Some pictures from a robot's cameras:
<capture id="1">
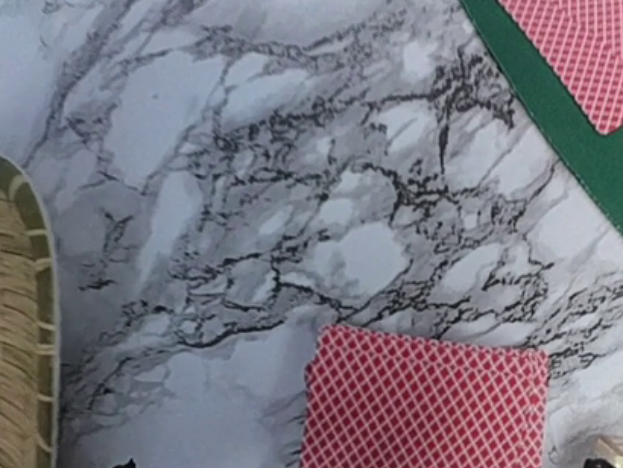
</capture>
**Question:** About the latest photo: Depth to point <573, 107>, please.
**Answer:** Point <573, 107> lies at roughly 14.6 cm from the camera.

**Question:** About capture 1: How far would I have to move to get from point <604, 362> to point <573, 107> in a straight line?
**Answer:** A straight line from point <604, 362> to point <573, 107> would be 8.2 cm long.

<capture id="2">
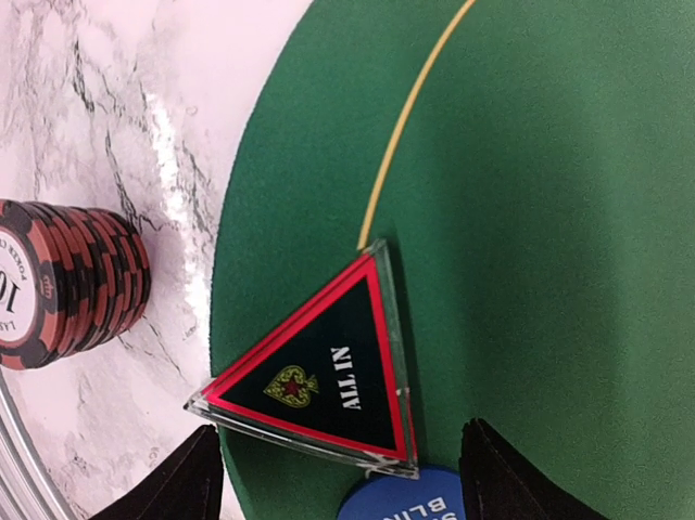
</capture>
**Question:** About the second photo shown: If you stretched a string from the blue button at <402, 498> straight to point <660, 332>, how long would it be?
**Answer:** A straight line from the blue button at <402, 498> to point <660, 332> would be 11.1 cm long.

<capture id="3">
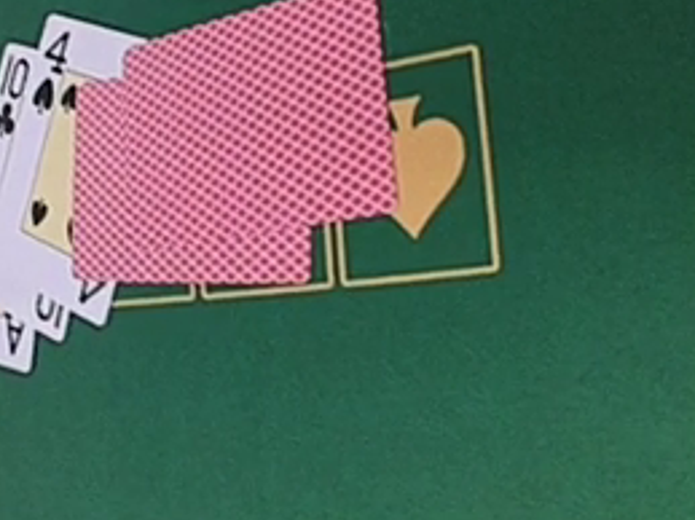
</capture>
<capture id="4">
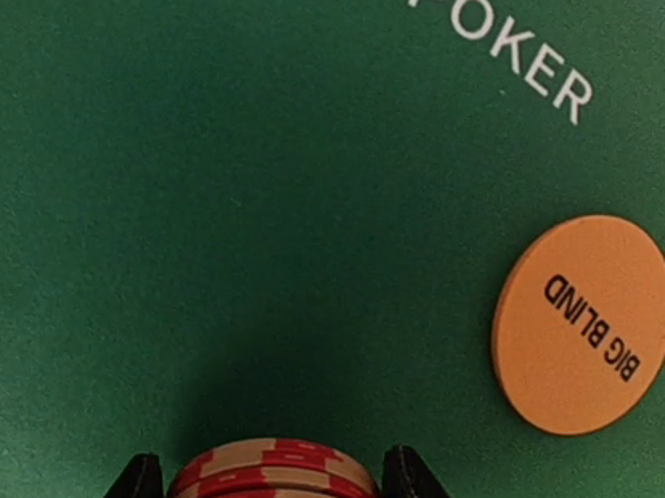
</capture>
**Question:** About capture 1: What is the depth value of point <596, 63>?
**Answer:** The range from the camera to point <596, 63> is 14.4 cm.

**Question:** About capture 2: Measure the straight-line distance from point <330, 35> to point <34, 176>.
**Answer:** Measured point to point, point <330, 35> and point <34, 176> are 10.5 cm apart.

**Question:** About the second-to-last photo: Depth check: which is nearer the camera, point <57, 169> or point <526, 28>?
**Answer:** Out of point <57, 169> and point <526, 28>, closest to the camera is point <526, 28>.

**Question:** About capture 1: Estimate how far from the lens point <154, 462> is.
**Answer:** The camera is separated from point <154, 462> by 17.1 cm.

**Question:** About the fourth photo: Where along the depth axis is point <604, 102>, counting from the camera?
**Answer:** The z-distance from the camera to point <604, 102> is 11.4 cm.

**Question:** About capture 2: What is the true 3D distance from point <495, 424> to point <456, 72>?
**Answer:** The distance from point <495, 424> to point <456, 72> is 10.6 cm.

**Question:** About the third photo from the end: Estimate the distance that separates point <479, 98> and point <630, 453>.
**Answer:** Measured point to point, point <479, 98> and point <630, 453> are 15.0 cm apart.

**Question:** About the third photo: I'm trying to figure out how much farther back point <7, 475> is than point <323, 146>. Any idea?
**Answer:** The distance from the camera to point <7, 475> exceeds that to point <323, 146> by 5.9 cm.

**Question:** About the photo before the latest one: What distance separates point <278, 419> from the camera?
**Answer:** Point <278, 419> is at a depth of 24.7 cm.

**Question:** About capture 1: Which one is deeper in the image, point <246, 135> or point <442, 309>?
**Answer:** Between point <246, 135> and point <442, 309>, the one that lies farther from the camera is point <246, 135>.

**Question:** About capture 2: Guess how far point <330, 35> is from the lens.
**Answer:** The estimated depth of point <330, 35> from the camera is 9.1 cm.

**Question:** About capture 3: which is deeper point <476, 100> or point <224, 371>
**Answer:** Between point <224, 371> and point <476, 100>, the one that lies farther from the camera is point <224, 371>.

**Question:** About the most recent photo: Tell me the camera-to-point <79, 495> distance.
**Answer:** Relative to the camera, point <79, 495> sits at a depth of 10.1 cm.

